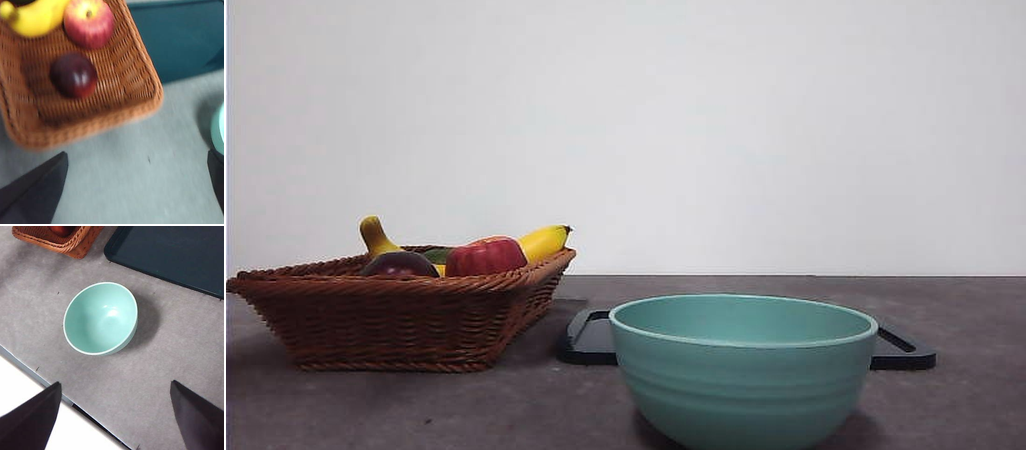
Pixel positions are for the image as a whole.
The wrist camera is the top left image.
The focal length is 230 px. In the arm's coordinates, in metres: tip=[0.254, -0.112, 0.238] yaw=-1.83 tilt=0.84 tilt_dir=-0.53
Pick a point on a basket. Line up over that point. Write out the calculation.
Basket: at (140, 87)
Spot straight below the gripper: (94, 190)
Error right in the image ≈ 0.050 m
Error up in the image ≈ 0.138 m
Image right, in the arm's axes = (cos(yaw), sin(yaw)) = (cos(-1.83), sin(-1.83)) = (-0.256, -0.967)
Image up, in the arm's axes = (-sin(yaw), cos(yaw)) = (0.967, -0.256)
Move = error right * image right + error up * image up = 0.050 * (-0.256, -0.967) + 0.138 * (0.967, -0.256) = (0.121, -0.084) m
New position = tip + move = (0.254, -0.112) + (0.121, -0.084) = (0.375, -0.196) m
Length of the move = sqrt(0.121^2 + (-0.084)^2) = 0.147 m
Lined up before moving (within 0.02 m)? 0.147 >= 0.02, so no
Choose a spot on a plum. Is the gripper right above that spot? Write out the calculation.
Plum: at (73, 75)
Spot straight below the gripper: (94, 190)
Error right in the image ≈ -0.043 m
Error up in the image ≈ 0.125 m
Image right, in the arm's axes = (cos(yaw), sin(yaw)) = (cos(-1.83), sin(-1.83)) = (-0.256, -0.967)
Image up, in the arm's axes = (-sin(yaw), cos(yaw)) = (0.967, -0.256)
Move = error right * image right + error up * image up = -0.043 * (-0.256, -0.967) + 0.125 * (0.967, -0.256) = (0.132, 0.010) m
New position = tip + move = (0.254, -0.112) + (0.132, 0.010) = (0.386, -0.102) m
Length of the move = sqrt(0.132^2 + 0.010^2) = 0.132 m
Lined up (within 0.02 m)? 0.132 >= 0.02, so no
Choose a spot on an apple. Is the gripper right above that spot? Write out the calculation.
Apple: at (89, 19)
Spot straight below the gripper: (94, 190)
Error right in the image ≈ -0.032 m
Error up in the image ≈ 0.207 m
Image right, in the arm's axes = (cos(yaw), sin(yaw)) = (cos(-1.83), sin(-1.83)) = (-0.256, -0.967)
Image up, in the arm's axes = (-sin(yaw), cos(yaw)) = (0.967, -0.256)
Move = error right * image right + error up * image up = -0.032 * (-0.256, -0.967) + 0.207 * (0.967, -0.256) = (0.208, -0.022) m
New position = tip + move = (0.254, -0.112) + (0.208, -0.022) = (0.462, -0.134) m
Length of the move = sqrt(0.208^2 + (-0.022)^2) = 0.209 m
Lined up (within 0.02 m)? 0.209 >= 0.02, so no
